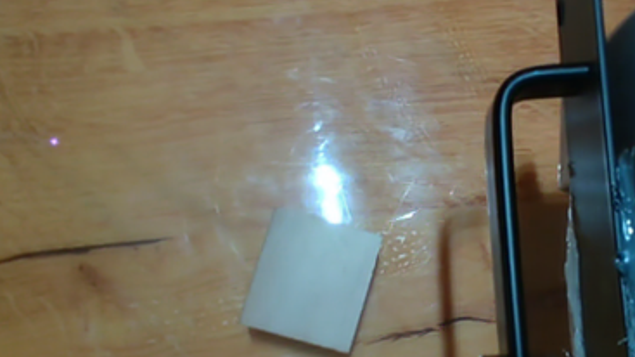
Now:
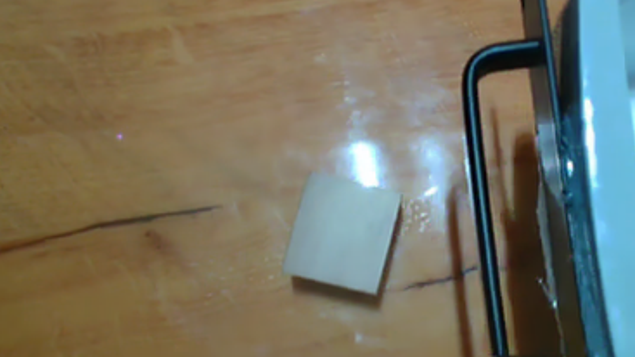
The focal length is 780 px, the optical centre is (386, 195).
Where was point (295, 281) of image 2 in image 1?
[252, 331]
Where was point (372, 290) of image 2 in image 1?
[345, 348]
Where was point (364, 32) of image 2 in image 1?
[342, 46]
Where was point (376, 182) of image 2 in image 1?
[349, 218]
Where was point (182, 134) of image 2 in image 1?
[128, 152]
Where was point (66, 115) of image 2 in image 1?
out of view
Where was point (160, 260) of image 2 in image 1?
[95, 299]
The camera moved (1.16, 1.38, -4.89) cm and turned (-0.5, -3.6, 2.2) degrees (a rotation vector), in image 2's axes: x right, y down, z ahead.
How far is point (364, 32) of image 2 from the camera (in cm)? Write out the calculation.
Same point in image 1: (342, 46)
Lens distortion: small
Without the rotation = (342, 46) rotated by (0.5, 3.6, -2.2) degrees = (385, 40)
Parallax in x = 385 - 364 = 21 px
Pixels from centre = 385 - 386 = -1 px
Depth = (focal length * move right - pixels from centre * move ahead) / parallax = (780 * 1.16 - (-1) * (-4.89)) / 21 = (904.8 - 4.89) / 21 = 899.91 / 21 = 42.9 cm
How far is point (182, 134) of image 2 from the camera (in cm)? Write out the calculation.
Same point in image 1: (128, 152)
Lens distortion: small
Without the rotation = (128, 152) rotated by (0.5, 3.6, -2.2) degrees = (180, 155)
Parallax in y = 155 - 134 = 21 px
Pixels from centre = 155 - 195 = -40 px
Depth = (focal length * move down - pixels from centre * move ahead) / parallax = (780 * 1.38 - (-40) * (-4.89)) / 21 = (1076.4 - 195.6) / 21 = 880.8 / 21 = 41.9 cm
